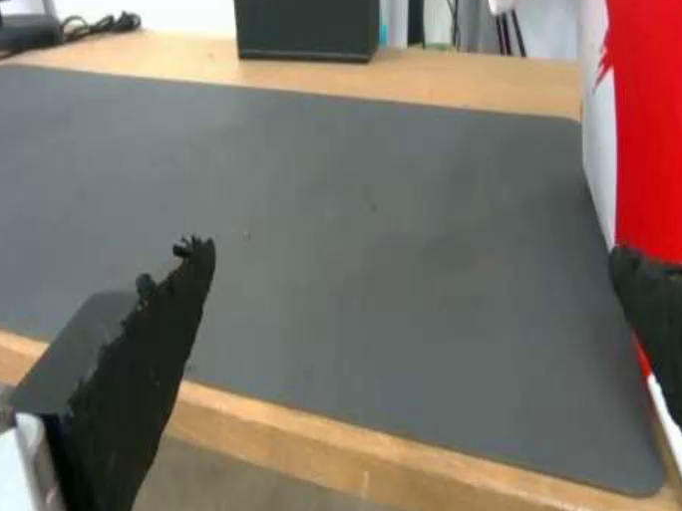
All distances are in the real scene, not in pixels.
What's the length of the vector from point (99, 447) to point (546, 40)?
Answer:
314.9 centimetres
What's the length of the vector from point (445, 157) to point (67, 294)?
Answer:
33.3 centimetres
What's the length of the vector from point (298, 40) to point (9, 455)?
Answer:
71.9 centimetres
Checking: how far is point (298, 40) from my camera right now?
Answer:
74.1 centimetres
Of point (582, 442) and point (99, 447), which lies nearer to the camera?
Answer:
Point (99, 447)
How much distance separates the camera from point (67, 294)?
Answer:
34.1 centimetres
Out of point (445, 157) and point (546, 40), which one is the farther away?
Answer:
Point (546, 40)
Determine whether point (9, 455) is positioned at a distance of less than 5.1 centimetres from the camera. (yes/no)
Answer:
No
